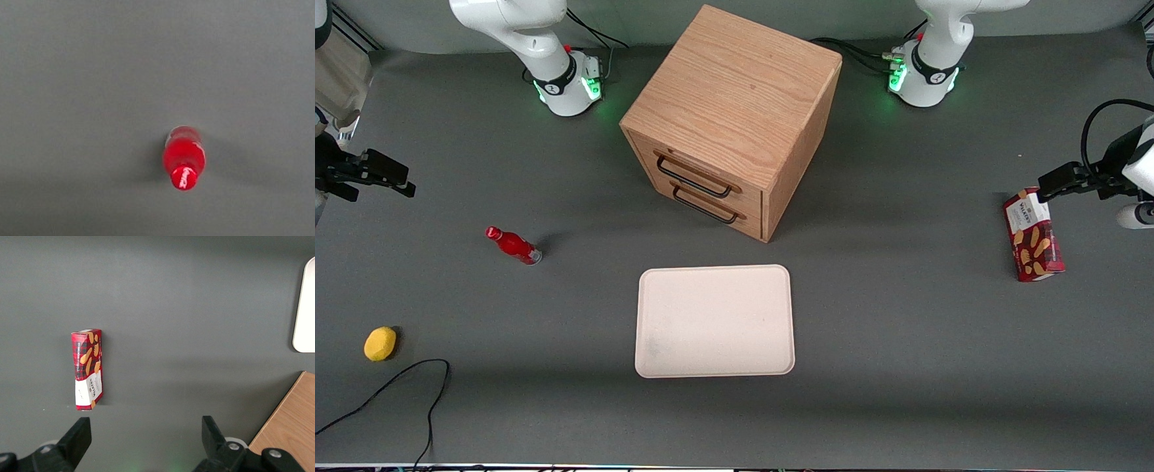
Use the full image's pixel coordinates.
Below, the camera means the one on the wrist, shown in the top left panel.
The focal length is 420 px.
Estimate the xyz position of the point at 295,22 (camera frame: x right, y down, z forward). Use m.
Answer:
(0.197, -0.137, 0.583)

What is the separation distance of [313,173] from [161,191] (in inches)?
9.05

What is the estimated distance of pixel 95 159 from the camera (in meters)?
0.626

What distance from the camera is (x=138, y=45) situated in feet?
1.964

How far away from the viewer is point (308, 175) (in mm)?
613

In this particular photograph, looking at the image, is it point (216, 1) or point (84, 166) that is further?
point (84, 166)

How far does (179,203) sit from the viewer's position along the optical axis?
2.064 ft

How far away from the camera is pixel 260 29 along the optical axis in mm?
587

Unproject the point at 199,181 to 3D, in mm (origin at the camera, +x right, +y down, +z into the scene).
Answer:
(63, 96, 623)

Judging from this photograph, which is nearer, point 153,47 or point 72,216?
point 153,47

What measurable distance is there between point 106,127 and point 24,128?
0.122 metres

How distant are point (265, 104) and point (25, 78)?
1.151 ft

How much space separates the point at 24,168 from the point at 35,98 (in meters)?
0.108

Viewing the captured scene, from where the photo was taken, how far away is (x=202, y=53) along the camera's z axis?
0.596 metres

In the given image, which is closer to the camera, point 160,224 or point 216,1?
point 216,1

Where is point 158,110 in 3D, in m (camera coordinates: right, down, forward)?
(0.001, -0.011, 0.610)

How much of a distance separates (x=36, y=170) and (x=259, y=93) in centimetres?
35.1

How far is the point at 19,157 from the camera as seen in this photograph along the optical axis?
0.630 metres

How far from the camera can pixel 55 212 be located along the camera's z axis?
641mm

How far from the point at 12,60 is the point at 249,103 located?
35.0cm

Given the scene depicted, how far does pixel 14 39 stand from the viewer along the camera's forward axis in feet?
1.987
